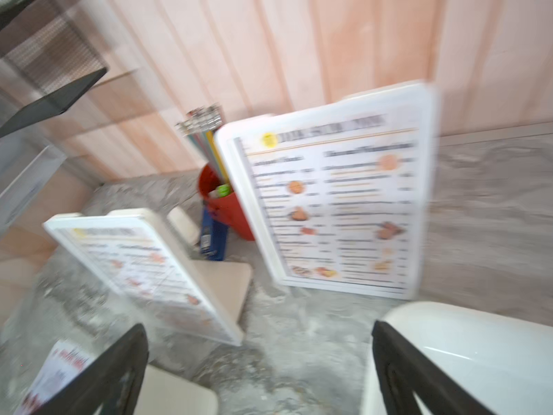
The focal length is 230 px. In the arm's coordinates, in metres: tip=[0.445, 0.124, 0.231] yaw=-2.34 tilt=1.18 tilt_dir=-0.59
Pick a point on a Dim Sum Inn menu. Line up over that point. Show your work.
Dim Sum Inn menu: pixel (331, 167)
Going straight down, the gripper lands at: (343, 381)
Offset right in the picture: about 0.042 m (measured parallel to the ground, though from here the point appears left of the landing spot)
Offset up in the picture: about 0.131 m
Picture right, in the arm's axes = (cos(yaw), sin(yaw)) = (cos(-2.34), sin(-2.34)) = (-0.696, -0.718)
Picture up, in the arm's axes = (-sin(yaw), cos(yaw)) = (0.718, -0.696)
Move = offset right * picture right + offset up * picture up = 0.042 * (-0.696, -0.718) + 0.131 * (0.718, -0.696) = (0.065, -0.121) m
Goal = tip + move = (0.445, 0.124) + (0.065, -0.121) = (0.510, 0.003) m
Length of the move = sqrt(0.065^2 + (-0.121)^2) = 0.137 m
Already lined up (within 0.02 m)? 0.137 >= 0.02, so no
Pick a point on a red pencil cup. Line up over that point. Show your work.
Red pencil cup: pixel (225, 211)
Going straight down, the gripper lands at: (343, 381)
Offset right in the picture: about -0.113 m
Offset up in the picture: about 0.184 m
Picture right, in the arm's axes = (cos(yaw), sin(yaw)) = (cos(-2.34), sin(-2.34)) = (-0.696, -0.718)
Picture up, in the arm's axes = (-sin(yaw), cos(yaw)) = (0.718, -0.696)
Move = offset right * picture right + offset up * picture up = -0.113 * (-0.696, -0.718) + 0.184 * (0.718, -0.696) = (0.211, -0.047) m
Goal = tip + move = (0.445, 0.124) + (0.211, -0.047) = (0.656, 0.077) m
Length of the move = sqrt(0.211^2 + (-0.047)^2) = 0.216 m
Already lined up (within 0.02 m)? 0.216 >= 0.02, so no
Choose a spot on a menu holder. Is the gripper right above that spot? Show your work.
Menu holder: pixel (189, 293)
Going straight down, the gripper lands at: (343, 381)
Offset right in the picture: about -0.136 m
Offset up in the picture: about 0.072 m
Picture right, in the arm's axes = (cos(yaw), sin(yaw)) = (cos(-2.34), sin(-2.34)) = (-0.696, -0.718)
Picture up, in the arm's axes = (-sin(yaw), cos(yaw)) = (0.718, -0.696)
Move = offset right * picture right + offset up * picture up = -0.136 * (-0.696, -0.718) + 0.072 * (0.718, -0.696) = (0.146, 0.048) m
Goal = tip + move = (0.445, 0.124) + (0.146, 0.048) = (0.591, 0.172) m
Length of the move = sqrt(0.146^2 + 0.048^2) = 0.154 m
Lined up (within 0.02 m)? 0.154 >= 0.02, so no
